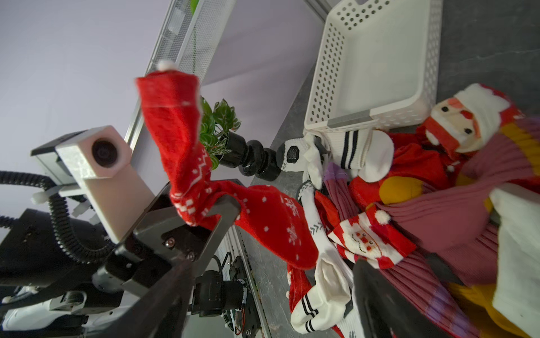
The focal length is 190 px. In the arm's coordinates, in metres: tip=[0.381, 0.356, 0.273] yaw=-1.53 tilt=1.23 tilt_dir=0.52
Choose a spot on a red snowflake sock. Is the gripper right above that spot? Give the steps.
Red snowflake sock: at (270, 217)
Spot straight below the gripper: (430, 279)
Error right in the picture: about -0.039 m
Error up in the picture: about 0.040 m
Picture right, in the arm's axes = (cos(yaw), sin(yaw)) = (cos(-1.53), sin(-1.53)) = (0.041, -0.999)
Picture up, in the arm's axes = (-sin(yaw), cos(yaw)) = (0.999, 0.041)
Move = error right * picture right + error up * picture up = -0.039 * (0.041, -0.999) + 0.040 * (0.999, 0.041) = (0.038, 0.041) m
New position = tip + move = (0.381, 0.356) + (0.038, 0.041) = (0.419, 0.397) m
Length of the move = sqrt(0.038^2 + 0.041^2) = 0.056 m
Lined up (within 0.02 m)? 0.056 >= 0.02, so no
